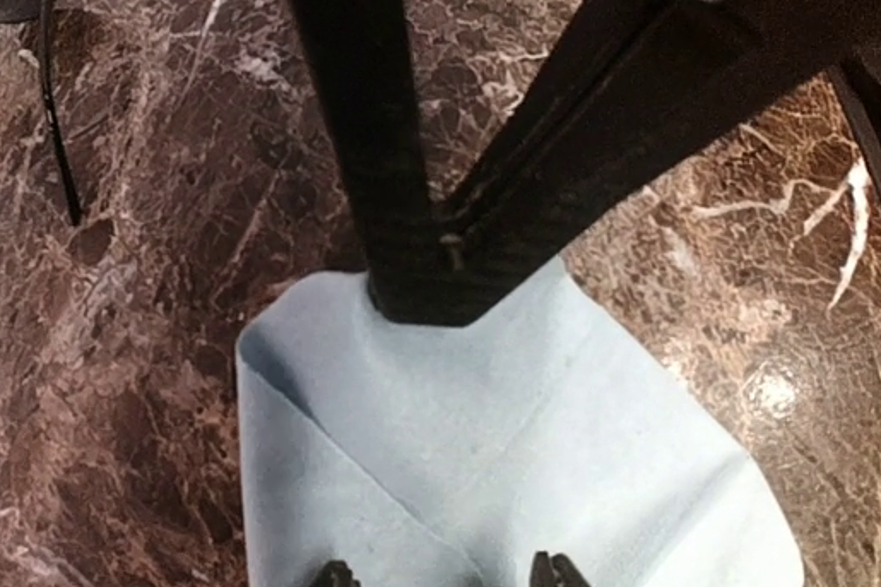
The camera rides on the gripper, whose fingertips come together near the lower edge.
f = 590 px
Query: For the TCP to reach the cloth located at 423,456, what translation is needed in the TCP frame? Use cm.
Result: Left by 0.5 cm, up by 1.0 cm, forward by 2.3 cm.
